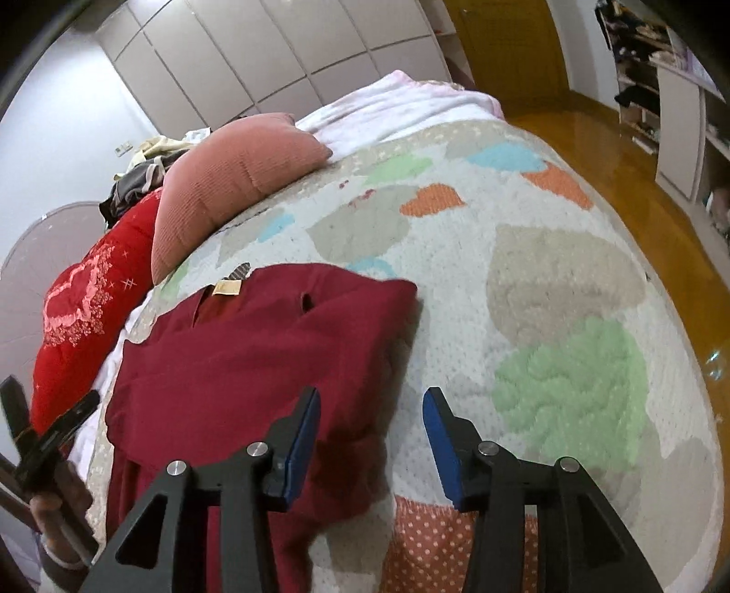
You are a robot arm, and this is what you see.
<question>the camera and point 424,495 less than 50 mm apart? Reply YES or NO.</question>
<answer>NO</answer>
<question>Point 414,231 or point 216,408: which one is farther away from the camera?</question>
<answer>point 414,231</answer>
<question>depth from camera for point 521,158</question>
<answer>247 mm</answer>
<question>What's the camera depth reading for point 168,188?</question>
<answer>425 mm</answer>
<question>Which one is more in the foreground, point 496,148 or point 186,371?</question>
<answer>point 186,371</answer>
